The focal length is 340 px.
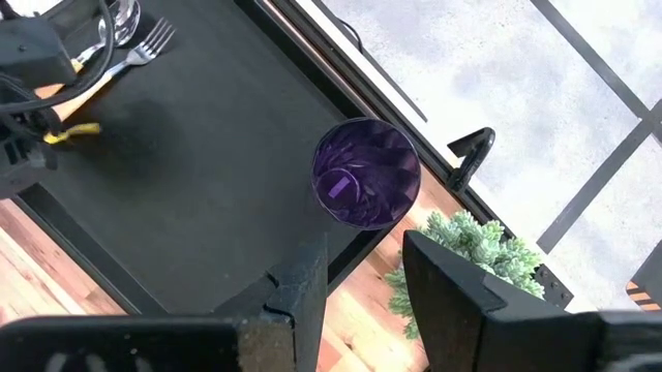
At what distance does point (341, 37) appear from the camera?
17.29 inches

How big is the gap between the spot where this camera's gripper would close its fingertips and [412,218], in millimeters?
339

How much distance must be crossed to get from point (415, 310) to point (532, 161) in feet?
5.037

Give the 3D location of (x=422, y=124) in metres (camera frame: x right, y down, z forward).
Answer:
(0.111, -0.082, 0.442)

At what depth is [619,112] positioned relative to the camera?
1.498 metres

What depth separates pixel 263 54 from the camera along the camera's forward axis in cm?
43.0

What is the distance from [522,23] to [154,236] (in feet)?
5.578

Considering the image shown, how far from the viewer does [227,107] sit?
41.6 centimetres

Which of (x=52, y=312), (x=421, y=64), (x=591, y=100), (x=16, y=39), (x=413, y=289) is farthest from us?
(x=591, y=100)

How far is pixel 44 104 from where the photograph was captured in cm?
27.5

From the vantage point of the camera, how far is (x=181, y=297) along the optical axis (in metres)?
0.384

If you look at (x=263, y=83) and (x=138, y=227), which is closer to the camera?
(x=138, y=227)

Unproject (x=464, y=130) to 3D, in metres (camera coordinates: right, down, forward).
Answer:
(0.519, -0.228, 1.371)

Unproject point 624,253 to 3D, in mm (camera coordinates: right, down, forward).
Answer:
(1223, 288, 1421)

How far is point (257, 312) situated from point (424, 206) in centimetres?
40.3

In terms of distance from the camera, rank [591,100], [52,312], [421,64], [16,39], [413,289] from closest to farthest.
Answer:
[413,289], [16,39], [52,312], [421,64], [591,100]

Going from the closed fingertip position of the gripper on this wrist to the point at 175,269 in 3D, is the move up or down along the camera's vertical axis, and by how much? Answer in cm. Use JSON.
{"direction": "down", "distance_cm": 7.7}

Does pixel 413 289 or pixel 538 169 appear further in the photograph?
pixel 538 169

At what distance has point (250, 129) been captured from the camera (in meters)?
0.418

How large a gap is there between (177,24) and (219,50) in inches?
2.41

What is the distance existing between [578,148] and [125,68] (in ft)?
5.472

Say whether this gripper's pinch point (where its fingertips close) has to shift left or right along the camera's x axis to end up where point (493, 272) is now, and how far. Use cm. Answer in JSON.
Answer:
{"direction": "right", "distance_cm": 13.1}

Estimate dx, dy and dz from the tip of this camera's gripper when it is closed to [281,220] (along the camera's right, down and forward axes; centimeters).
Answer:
(-7.9, 2.3, 30.2)

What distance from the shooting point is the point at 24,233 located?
1.213 feet

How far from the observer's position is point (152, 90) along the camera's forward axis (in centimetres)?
40.5

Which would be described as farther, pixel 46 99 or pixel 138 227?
pixel 138 227

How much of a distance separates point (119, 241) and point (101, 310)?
0.079m
